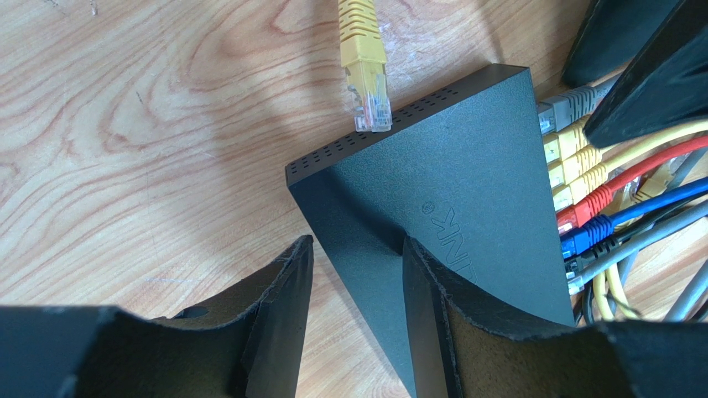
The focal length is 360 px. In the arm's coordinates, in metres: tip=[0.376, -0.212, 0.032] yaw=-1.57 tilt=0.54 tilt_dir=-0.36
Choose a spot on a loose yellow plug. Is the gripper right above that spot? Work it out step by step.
Loose yellow plug: pixel (366, 74)
Where the gripper would land: (357, 248)
Error right in the image ≈ 0.000 m
Error up in the image ≈ 0.068 m
Image right, in the arm's axes = (cos(yaw), sin(yaw)) = (cos(-1.57), sin(-1.57)) = (0.001, -1.000)
Image up, in the arm's axes = (-sin(yaw), cos(yaw)) = (1.000, 0.001)
Move = error right * image right + error up * image up = 0.000 * (0.001, -1.000) + 0.068 * (1.000, 0.001) = (0.068, 0.000) m
Goal = tip + move = (0.376, -0.212) + (0.068, 0.000) = (0.444, -0.212) m
Length of the move = sqrt(0.068^2 + 0.000^2) = 0.068 m
Lined up (within 0.02 m)? 0.068 >= 0.02, so no
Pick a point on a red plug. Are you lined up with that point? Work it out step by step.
Red plug: pixel (586, 207)
Where the gripper would land: (357, 248)
Error right in the image ≈ 0.115 m
Error up in the image ≈ 0.007 m
Image right, in the arm's axes = (cos(yaw), sin(yaw)) = (cos(-1.57), sin(-1.57)) = (0.001, -1.000)
Image up, in the arm's axes = (-sin(yaw), cos(yaw)) = (1.000, 0.001)
Move = error right * image right + error up * image up = 0.115 * (0.001, -1.000) + 0.007 * (1.000, 0.001) = (0.007, -0.115) m
Goal = tip + move = (0.376, -0.212) + (0.007, -0.115) = (0.383, -0.327) m
Length of the move = sqrt(0.007^2 + (-0.115)^2) = 0.115 m
Lined up (within 0.02 m)? 0.115 >= 0.02, so no
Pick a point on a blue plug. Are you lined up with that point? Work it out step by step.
Blue plug: pixel (586, 237)
Where the gripper would land: (357, 248)
Error right in the image ≈ 0.119 m
Error up in the image ≈ -0.010 m (as if seen from straight overhead; perspective puts the point's pixel above the landing spot)
Image right, in the arm's axes = (cos(yaw), sin(yaw)) = (cos(-1.57), sin(-1.57)) = (0.001, -1.000)
Image up, in the arm's axes = (-sin(yaw), cos(yaw)) = (1.000, 0.001)
Move = error right * image right + error up * image up = 0.119 * (0.001, -1.000) + (-0.010) * (1.000, 0.001) = (-0.010, -0.119) m
Goal = tip + move = (0.376, -0.212) + (-0.010, -0.119) = (0.366, -0.331) m
Length of the move = sqrt((-0.010)^2 + (-0.119)^2) = 0.119 m
Lined up (within 0.02 m)? 0.119 >= 0.02, so no
